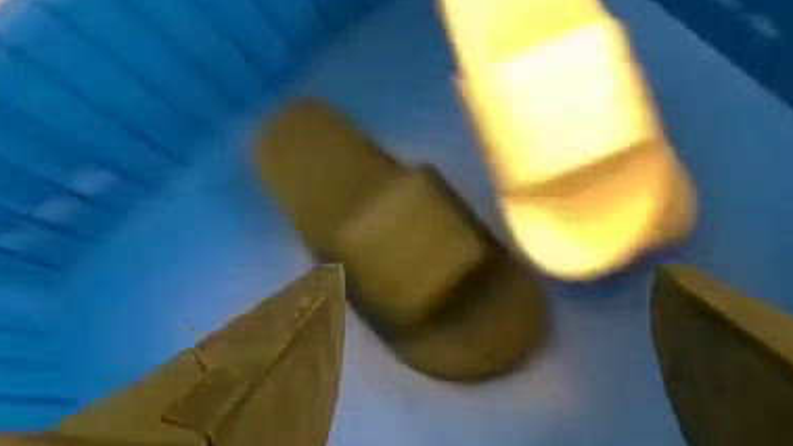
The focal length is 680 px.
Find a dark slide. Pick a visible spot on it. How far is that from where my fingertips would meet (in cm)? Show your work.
Where the fingertips would meet: at (490, 289), depth ~ 10.9 cm
Dark slide: at (398, 248), depth ~ 45.5 cm
Forward = object depth - fingertip depth = 45.5 - 10.9 = 34.6 cm
Right of the fingertips ~ -2.8 cm
Down from the fingertips ~ 3.1 cm
Straight-line distance = sqrt(forward**2 + right**2 + down**2) = sqrt(34.6**2 + (-2.8)**2 + 3.1**2) = 34.9 cm
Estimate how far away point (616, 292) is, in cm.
43.7
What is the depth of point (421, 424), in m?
0.430
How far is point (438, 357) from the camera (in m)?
0.440
